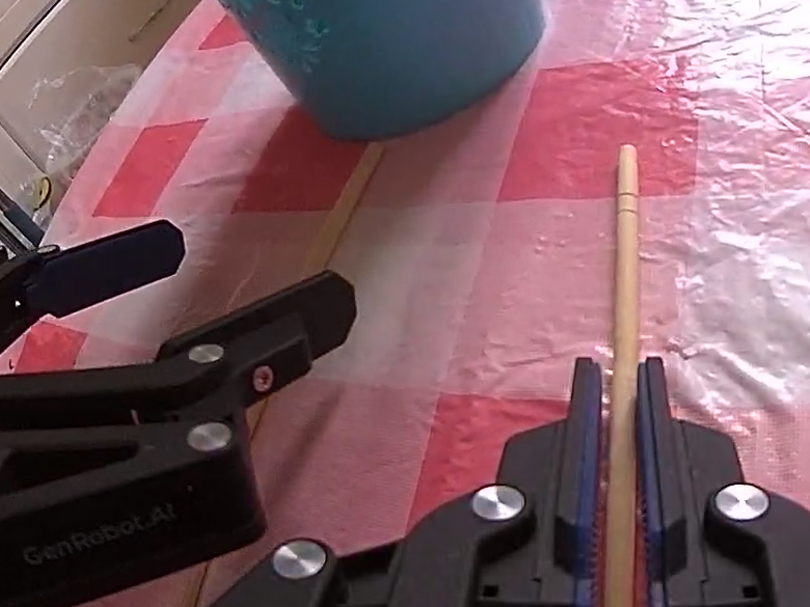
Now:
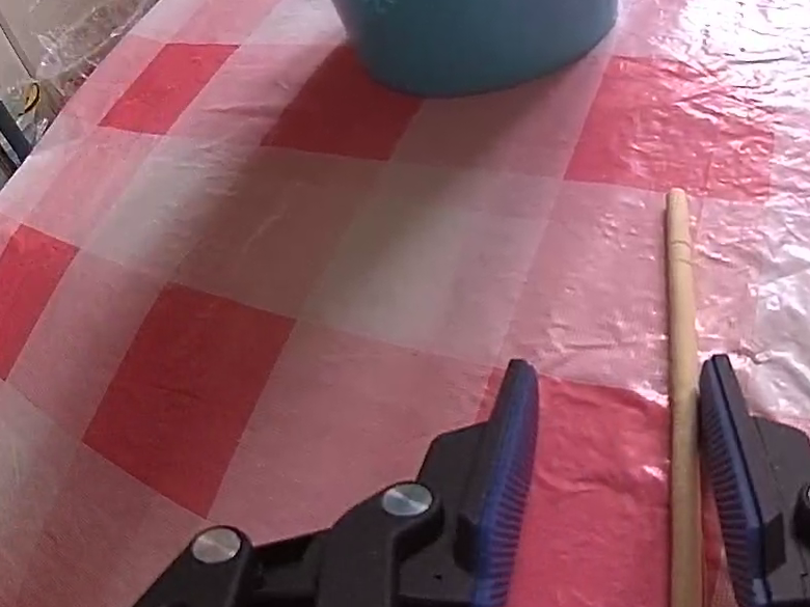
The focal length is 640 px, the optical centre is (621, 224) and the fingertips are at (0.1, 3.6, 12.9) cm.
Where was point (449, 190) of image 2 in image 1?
[396, 228]
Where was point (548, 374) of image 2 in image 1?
[488, 393]
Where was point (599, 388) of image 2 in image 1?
[535, 402]
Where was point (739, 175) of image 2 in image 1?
[665, 169]
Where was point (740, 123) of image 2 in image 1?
[665, 115]
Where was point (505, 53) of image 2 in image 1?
[433, 86]
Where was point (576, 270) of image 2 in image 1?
[512, 288]
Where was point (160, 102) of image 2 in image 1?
[143, 185]
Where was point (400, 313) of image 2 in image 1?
[359, 352]
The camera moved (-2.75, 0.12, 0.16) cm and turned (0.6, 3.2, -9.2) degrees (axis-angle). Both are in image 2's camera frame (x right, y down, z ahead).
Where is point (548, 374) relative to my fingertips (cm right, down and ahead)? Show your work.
Same point in image 1: (488, 393)
Lens distortion: small
Corrected for the turn = (488, 393) rotated by (-0.6, -3.2, 9.2) degrees = (424, 376)
Shift in x = 424 - 548 = -124 px
Pixels from centre = 424 - 621 = -197 px
Depth = (focal length · move right - pixels from centre · move ahead) / shift = (640 · (-2.75) - (-197) · 0.16) / (-124) = (-1760 - (-31.52)) / (-124) = -1728.48 / (-124) = 13.9 cm
Right of the camera = (x - centre x) · depth / focal length = (548 - 621) · 13.9 / 640 = -1.6 cm
Down from the camera = (y - centre y) · depth / focal length = (374 - 224) · 13.9 / 640 = 3.3 cm
From the fingertips = (right, down, depth) - fingertips = (-1.6, 3.3, 13.9) - (0.1, 3.6, 12.9) = (-1.7, -0.3, 1.0) cm
If I closed now, would that point be between the fingertips? maybe
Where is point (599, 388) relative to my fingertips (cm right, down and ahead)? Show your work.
Same point in image 1: (535, 402)
Lens distortion: small
Corrected for the turn = (535, 402) rotated by (-0.6, -3.2, 9.2) degrees = (470, 392)
Shift in x = 470 - 599 = -129 px
Pixels from centre = 470 - 621 = -151 px
Depth = (focal length · move right - pixels from centre · move ahead) / shift = (640 · (-2.75) - (-151) · 0.16) / (-129) = (-1760 - (-24.16)) / (-129) = -1735.84 / (-129) = 13.5 cm
Right of the camera = (x - centre x) · depth / focal length = (599 - 621) · 13.5 / 640 = -0.5 cm
Down from the camera = (y - centre y) · depth / focal length = (388 - 224) · 13.5 / 640 = 3.5 cm
From the fingertips = (right, down, depth) - fingertips = (-0.5, 3.5, 13.5) - (0.1, 3.6, 12.9) = (-0.6, -0.1, 0.6) cm
If I closed now, would that point be between the fingertips? maybe
